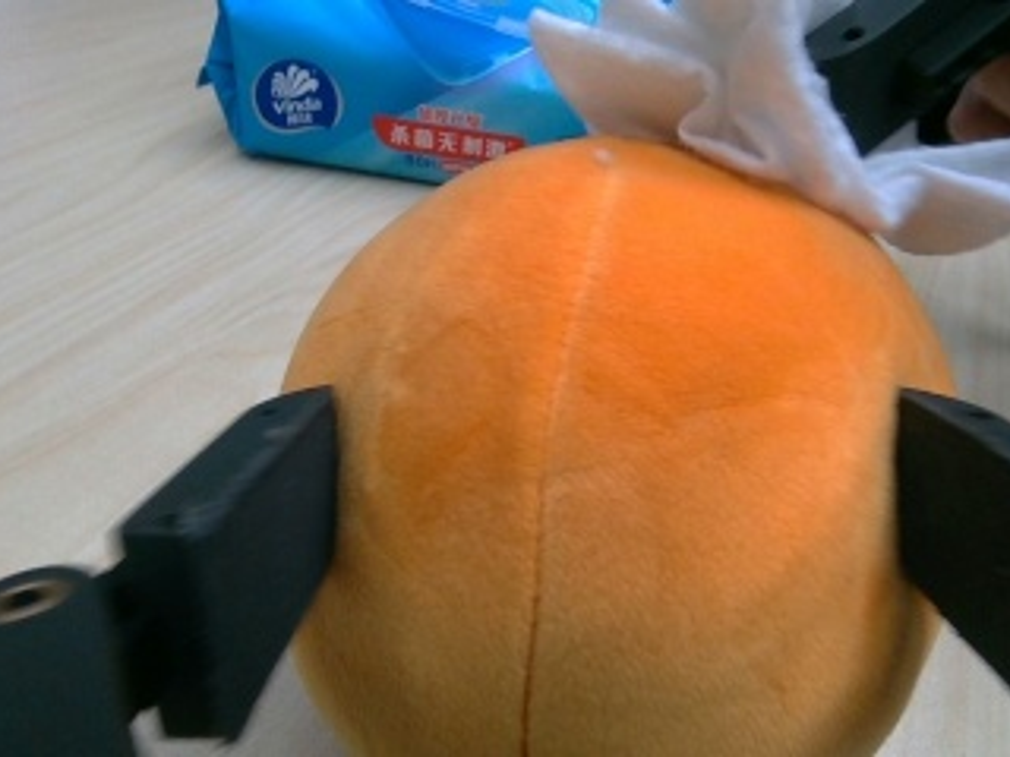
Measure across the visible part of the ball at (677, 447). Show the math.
Actual span: about 6.7 cm
Endpoints: (345, 447), (891, 447)
Apparent span = 891 - 345 = 546 px
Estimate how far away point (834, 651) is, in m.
0.08
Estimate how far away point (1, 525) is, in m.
0.16
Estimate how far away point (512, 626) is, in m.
0.07
